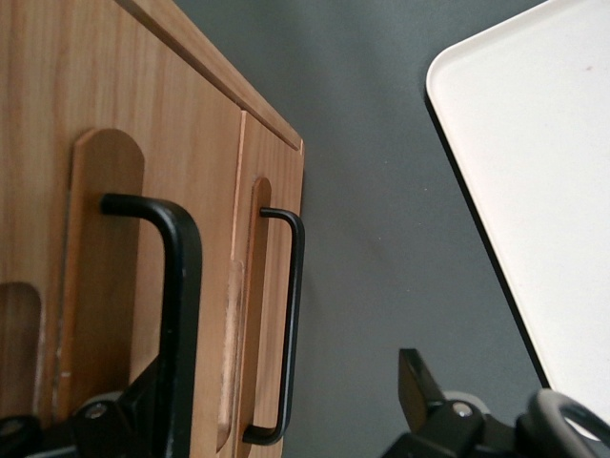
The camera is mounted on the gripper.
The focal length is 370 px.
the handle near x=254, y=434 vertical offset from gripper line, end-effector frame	Down by 107 millimeters
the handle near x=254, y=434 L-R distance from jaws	Left by 30 millimeters
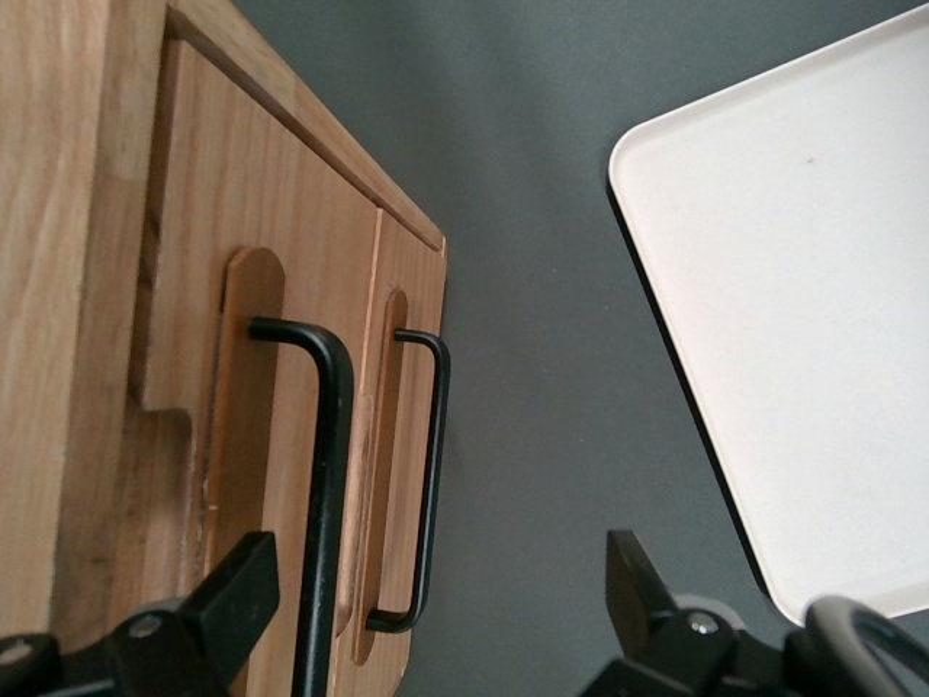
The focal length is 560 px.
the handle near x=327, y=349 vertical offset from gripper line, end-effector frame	Up by 52 millimeters
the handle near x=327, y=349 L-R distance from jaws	Left by 32 millimeters
